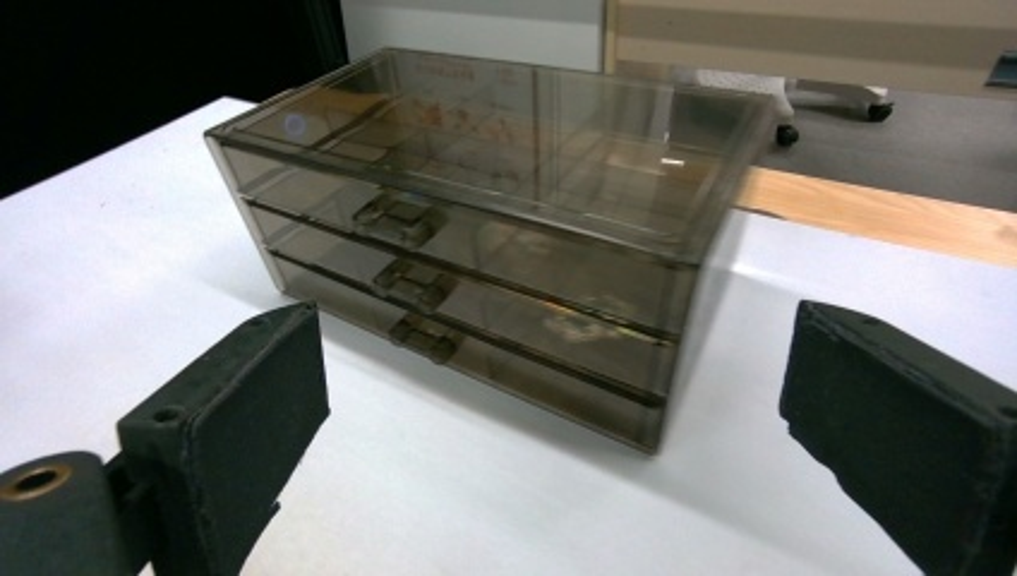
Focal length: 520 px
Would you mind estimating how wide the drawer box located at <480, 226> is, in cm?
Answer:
16.0cm.
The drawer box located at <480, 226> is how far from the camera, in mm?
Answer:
185mm.
